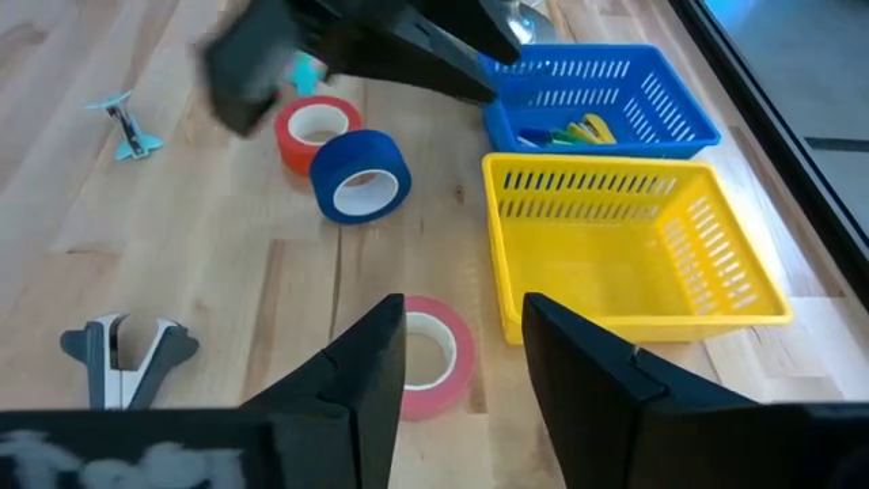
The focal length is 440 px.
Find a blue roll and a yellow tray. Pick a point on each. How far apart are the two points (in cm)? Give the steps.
Blue roll: pixel (360, 155), depth ≈ 25.8 cm
Yellow tray: pixel (617, 235), depth ≈ 31.5 cm
Difference in the image plane ≈ 17.9 cm
Depth difference = 31.5 - 25.8 = 5.7 cm
Straight-line distance = √(difference in the image plane² + depth difference²) = √(17.9² + 5.7²) = 18.8 cm
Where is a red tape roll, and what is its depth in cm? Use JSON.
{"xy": [315, 114], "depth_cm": 32.8}
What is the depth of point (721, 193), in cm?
27.3
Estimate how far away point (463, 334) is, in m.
0.24
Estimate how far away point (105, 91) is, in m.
0.35
